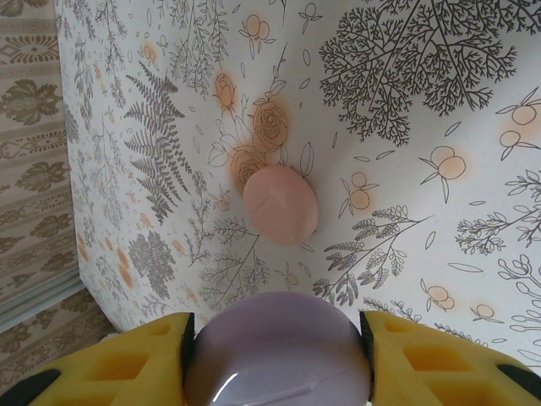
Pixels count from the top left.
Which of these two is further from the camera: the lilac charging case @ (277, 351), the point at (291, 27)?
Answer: the point at (291, 27)
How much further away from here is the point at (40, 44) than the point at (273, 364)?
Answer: roughly 0.290 m
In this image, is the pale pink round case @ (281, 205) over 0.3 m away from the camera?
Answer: no
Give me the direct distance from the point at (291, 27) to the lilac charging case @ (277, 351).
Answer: roughly 0.146 m
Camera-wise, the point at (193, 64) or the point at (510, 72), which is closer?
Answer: the point at (510, 72)
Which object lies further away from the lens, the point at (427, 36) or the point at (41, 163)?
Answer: the point at (41, 163)
